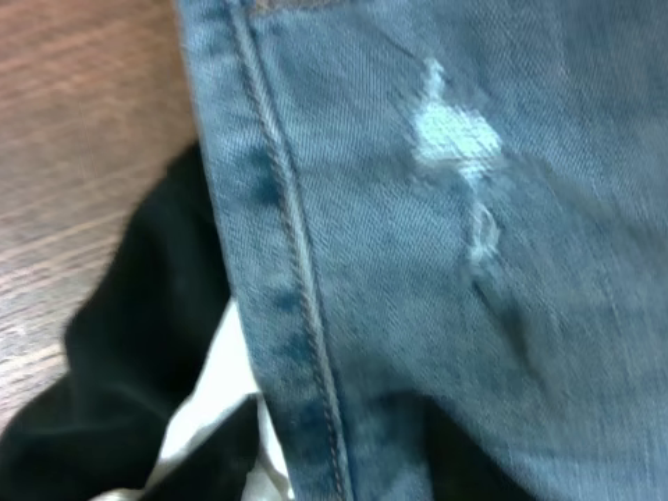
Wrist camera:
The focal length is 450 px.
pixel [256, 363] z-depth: 9.4cm
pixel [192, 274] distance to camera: 10.4cm
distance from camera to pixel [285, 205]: 9.0cm
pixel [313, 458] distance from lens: 9.6cm
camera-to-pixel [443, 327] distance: 9.0cm
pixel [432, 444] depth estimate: 7.6cm
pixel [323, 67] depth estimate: 9.1cm
